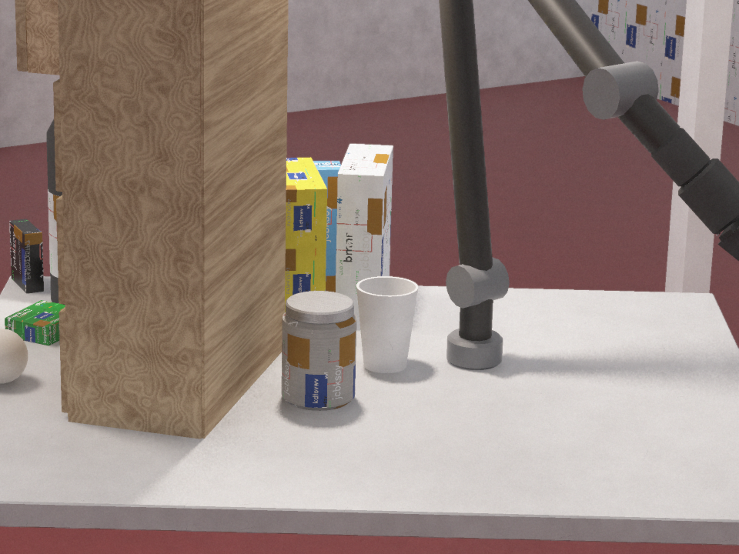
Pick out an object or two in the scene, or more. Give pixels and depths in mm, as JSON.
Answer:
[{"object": "box", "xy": [363, 218], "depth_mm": 2626}]

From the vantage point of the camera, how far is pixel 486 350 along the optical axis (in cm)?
253.9

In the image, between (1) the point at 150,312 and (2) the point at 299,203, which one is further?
(2) the point at 299,203

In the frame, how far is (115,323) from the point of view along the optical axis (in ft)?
7.56

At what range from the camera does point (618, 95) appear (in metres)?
2.09

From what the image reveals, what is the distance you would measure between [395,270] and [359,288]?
2428mm

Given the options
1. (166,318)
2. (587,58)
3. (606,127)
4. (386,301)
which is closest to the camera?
(587,58)

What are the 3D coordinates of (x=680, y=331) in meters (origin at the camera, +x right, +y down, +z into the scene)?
(0.414, 0.072, 2.704)

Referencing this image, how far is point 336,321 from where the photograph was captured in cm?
237.7

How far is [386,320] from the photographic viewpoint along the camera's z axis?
2.50 meters

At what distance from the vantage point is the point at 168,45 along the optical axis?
2.19m

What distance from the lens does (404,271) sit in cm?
494.8

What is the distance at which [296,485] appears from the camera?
2.21 m

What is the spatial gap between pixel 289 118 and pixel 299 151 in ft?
1.33

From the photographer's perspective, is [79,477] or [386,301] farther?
[386,301]

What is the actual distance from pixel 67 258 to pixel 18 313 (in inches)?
14.09

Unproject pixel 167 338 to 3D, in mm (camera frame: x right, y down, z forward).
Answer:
(-228, 70, 2293)

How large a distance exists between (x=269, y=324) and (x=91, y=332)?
28.7 cm
